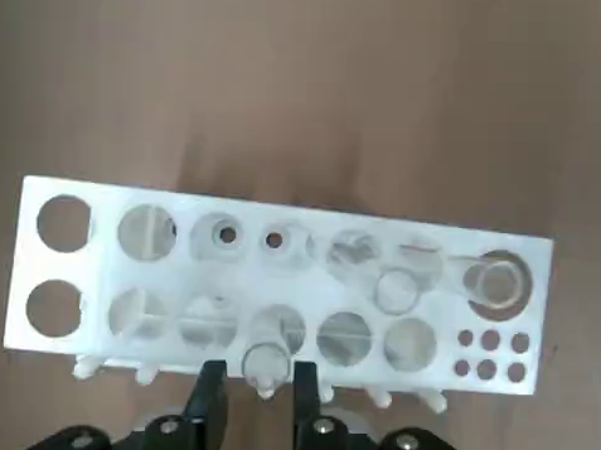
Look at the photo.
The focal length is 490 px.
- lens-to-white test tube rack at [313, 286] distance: 0.201 meters
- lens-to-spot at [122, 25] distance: 0.282 meters
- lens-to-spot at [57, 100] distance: 0.278 meters
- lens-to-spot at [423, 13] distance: 0.300 meters
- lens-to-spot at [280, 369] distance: 0.189 meters
